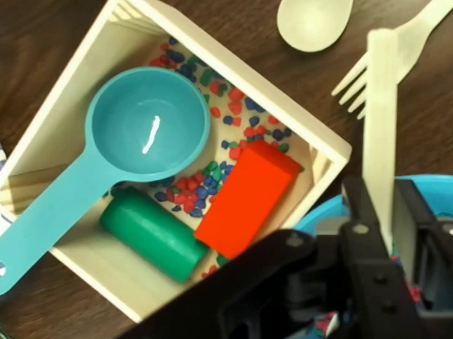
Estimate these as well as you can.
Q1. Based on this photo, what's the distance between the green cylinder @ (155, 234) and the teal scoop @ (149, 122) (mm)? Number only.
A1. 63

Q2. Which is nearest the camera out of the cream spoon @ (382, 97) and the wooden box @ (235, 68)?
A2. cream spoon

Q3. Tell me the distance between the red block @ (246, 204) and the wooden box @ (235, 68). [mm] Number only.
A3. 70

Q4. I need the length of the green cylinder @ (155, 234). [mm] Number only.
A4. 60

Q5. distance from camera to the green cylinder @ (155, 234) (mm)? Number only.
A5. 259

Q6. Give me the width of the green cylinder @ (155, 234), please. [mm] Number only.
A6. 28

